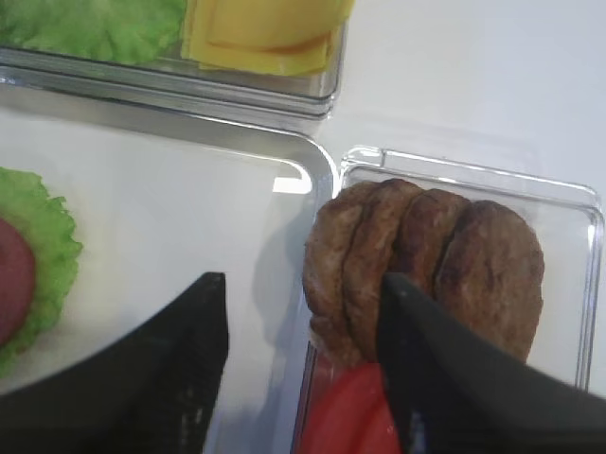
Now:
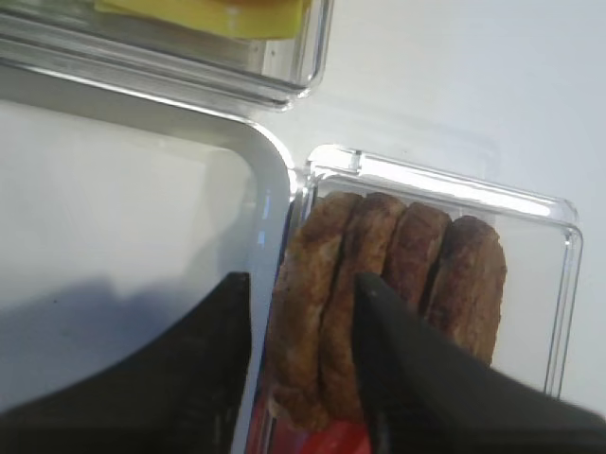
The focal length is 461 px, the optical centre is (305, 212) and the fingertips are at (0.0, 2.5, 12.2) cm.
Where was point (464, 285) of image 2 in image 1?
[472, 249]
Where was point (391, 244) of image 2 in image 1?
[404, 215]
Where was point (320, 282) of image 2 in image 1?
[339, 236]
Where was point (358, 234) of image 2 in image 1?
[373, 204]
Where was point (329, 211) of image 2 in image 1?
[355, 191]
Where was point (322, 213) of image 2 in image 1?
[349, 192]
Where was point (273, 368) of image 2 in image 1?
[307, 300]
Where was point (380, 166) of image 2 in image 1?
[403, 161]
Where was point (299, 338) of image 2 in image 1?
[323, 274]
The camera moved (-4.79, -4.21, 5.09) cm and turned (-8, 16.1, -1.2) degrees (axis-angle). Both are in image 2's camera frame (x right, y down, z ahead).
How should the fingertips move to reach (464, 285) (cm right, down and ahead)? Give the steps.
In image 1: (472, 249)
Lens distortion: small
Without the rotation = (472, 249) rotated by (8, -16.1, 1.2) degrees = (335, 186)
Parallax in x = 335 - 464 = -129 px
Pixels from centre = 335 - 305 = 30 px
Depth = (focal length * move right - pixels from centre * move ahead) / parallax = (461 * (-4.79) - 30 * 5.09) / (-129) = (-2208.19 - 152.7) / (-129) = -2360.89 / (-129) = 18.3 cm
Right of the camera = (x - centre x) * depth / focal length = (464 - 305) * 18.3 / 461 = 6.3 cm
Down from the camera = (y - centre y) * depth / focal length = (285 - 212) * 18.3 / 461 = 2.9 cm
Offset = (right, down, depth) - fingertips = (6.3, 2.9, 18.3) - (0.0, 2.5, 12.2) = (6.3, 0.4, 6.1) cm
If I closed now, would that point be between the fingertips? no
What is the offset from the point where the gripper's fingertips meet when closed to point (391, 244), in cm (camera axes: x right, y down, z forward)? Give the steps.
In image 1: (404, 215)
Lens distortion: small
Without the rotation = (404, 215) rotated by (8, -16.1, 1.2) degrees = (274, 151)
Parallax in x = 274 - 391 = -117 px
Pixels from centre = 274 - 305 = -31 px
Depth = (focal length * move right - pixels from centre * move ahead) / parallax = (461 * (-4.79) - (-31) * 5.09) / (-117) = (-2208.19 - (-157.79)) / (-117) = -2050.4 / (-117) = 17.5 cm
Right of the camera = (x - centre x) * depth / focal length = (391 - 305) * 17.5 / 461 = 3.3 cm
Down from the camera = (y - centre y) * depth / focal length = (244 - 212) * 17.5 / 461 = 1.2 cm
Offset = (right, down, depth) - fingertips = (3.3, 1.2, 17.5) - (0.0, 2.5, 12.2) = (3.3, -1.3, 5.3) cm
If I closed now, would that point be between the fingertips? no
